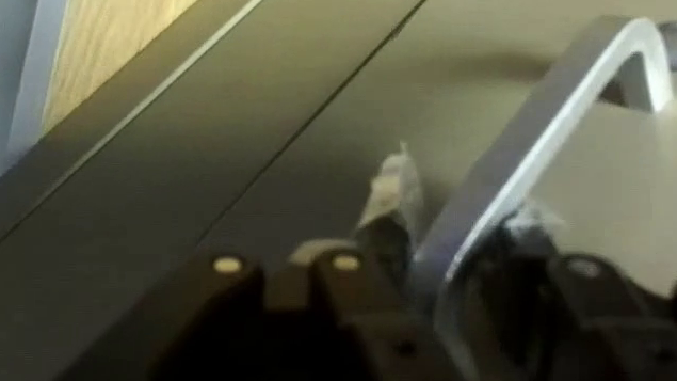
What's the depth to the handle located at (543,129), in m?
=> About 0.154 meters.
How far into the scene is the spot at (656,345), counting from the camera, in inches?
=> About 4.0 inches.
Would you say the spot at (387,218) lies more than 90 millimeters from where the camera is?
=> Yes.
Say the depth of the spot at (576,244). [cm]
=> About 16.7 centimeters.
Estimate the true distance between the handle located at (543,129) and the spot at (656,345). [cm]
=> About 6.0 centimeters.
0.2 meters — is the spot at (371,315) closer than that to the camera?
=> Yes.
